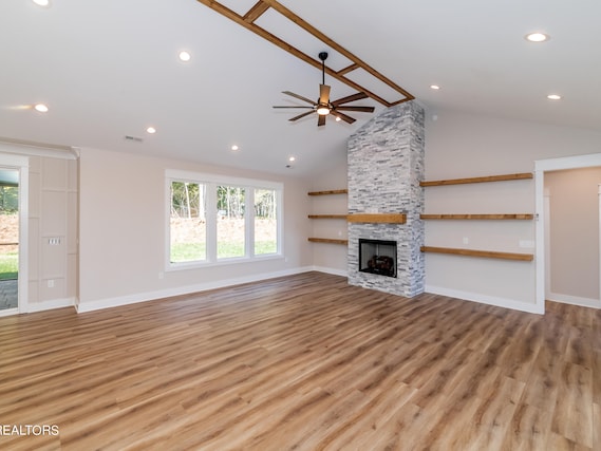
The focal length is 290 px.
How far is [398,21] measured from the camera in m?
2.71

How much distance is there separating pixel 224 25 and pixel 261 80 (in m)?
1.07

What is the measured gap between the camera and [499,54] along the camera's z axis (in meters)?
2.73

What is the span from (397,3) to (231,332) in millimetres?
4091

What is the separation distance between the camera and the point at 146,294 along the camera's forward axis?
5467 mm

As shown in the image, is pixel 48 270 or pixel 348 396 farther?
pixel 48 270

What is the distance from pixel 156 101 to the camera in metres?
4.15

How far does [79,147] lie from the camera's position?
4.79 metres

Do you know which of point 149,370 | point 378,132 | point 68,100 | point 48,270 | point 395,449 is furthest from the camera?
point 378,132

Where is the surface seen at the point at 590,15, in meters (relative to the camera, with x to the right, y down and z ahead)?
(1.94, -1.40, 1.89)

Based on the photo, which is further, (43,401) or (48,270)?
(48,270)

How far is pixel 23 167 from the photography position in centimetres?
470

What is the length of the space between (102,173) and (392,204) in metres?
5.43

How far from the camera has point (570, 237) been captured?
5.32 metres

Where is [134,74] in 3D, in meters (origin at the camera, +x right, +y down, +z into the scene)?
(-2.07, -1.89, 3.58)

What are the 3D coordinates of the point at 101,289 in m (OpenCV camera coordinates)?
(-3.45, 1.12, 4.98)

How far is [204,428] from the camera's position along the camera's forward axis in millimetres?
2133

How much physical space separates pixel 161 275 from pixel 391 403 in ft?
15.9

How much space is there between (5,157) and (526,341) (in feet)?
26.4

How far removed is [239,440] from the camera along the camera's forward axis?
2008mm

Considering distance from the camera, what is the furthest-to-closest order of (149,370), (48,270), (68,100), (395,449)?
1. (48,270)
2. (68,100)
3. (149,370)
4. (395,449)

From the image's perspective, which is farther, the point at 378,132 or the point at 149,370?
the point at 378,132

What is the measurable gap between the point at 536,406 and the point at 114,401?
355 cm
